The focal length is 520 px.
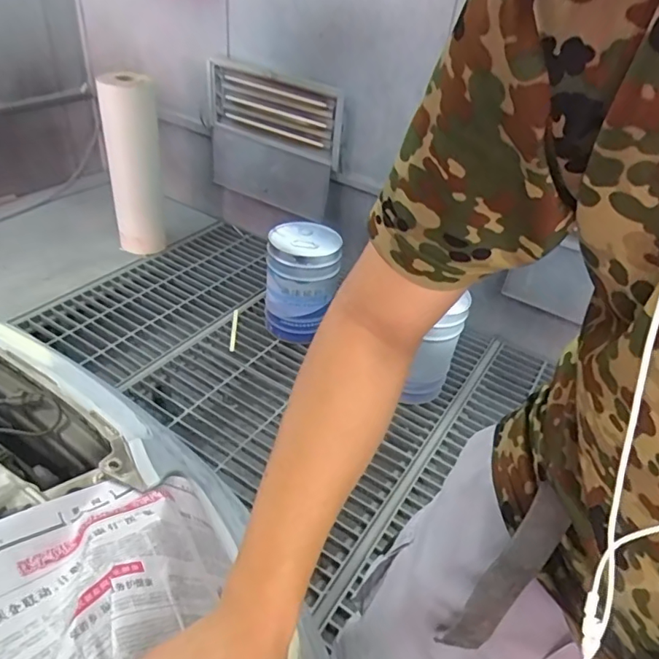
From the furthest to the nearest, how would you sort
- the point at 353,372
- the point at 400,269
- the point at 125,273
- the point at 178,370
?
1. the point at 125,273
2. the point at 178,370
3. the point at 353,372
4. the point at 400,269

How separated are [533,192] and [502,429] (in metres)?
0.331

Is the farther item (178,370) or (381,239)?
(178,370)

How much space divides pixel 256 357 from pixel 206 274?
1.952 ft

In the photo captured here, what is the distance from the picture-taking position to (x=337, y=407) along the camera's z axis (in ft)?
1.277

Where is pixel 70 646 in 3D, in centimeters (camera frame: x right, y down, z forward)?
(-20.1, 24.6, 40.1)

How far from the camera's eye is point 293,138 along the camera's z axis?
81.25 inches

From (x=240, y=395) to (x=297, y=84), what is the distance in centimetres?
124.7

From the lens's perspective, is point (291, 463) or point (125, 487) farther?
point (125, 487)

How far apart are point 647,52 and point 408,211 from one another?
151mm

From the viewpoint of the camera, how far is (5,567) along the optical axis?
46.8 centimetres

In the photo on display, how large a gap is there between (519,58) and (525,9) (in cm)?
2.0

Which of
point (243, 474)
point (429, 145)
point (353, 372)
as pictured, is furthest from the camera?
point (243, 474)

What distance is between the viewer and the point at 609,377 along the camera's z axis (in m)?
0.275

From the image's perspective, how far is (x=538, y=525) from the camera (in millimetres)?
393

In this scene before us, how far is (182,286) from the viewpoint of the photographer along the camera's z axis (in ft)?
7.119

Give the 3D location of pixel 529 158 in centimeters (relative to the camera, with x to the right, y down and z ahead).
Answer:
(9.7, -8.3, 25.0)

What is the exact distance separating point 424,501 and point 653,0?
1.407m

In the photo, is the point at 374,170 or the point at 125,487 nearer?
the point at 125,487

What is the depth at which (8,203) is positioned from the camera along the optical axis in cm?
248.7

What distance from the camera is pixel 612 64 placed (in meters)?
0.213

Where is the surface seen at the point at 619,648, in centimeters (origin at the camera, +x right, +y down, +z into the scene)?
(20.8, 22.8, 36.9)

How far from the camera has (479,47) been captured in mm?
251
